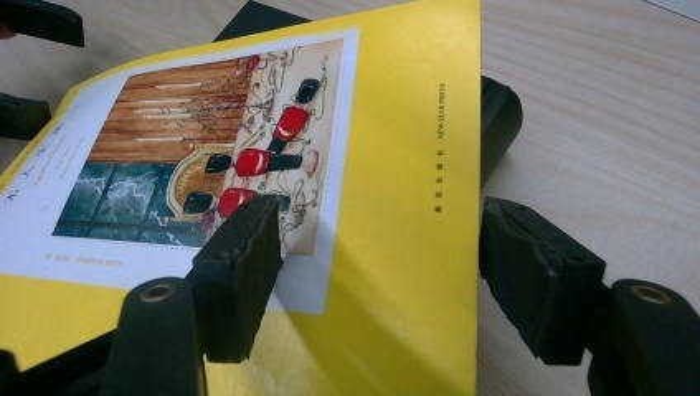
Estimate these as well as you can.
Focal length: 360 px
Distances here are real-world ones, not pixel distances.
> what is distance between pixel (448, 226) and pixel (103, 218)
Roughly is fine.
about 5in
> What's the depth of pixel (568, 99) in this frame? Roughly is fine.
about 6in
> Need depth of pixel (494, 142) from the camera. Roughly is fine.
about 5in
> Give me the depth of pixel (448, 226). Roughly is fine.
about 3in
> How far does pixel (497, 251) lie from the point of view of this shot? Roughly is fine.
about 3in
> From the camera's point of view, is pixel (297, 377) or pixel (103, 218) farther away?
pixel (103, 218)
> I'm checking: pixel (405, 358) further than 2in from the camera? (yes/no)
yes
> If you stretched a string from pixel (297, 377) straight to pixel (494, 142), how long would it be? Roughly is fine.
about 4in
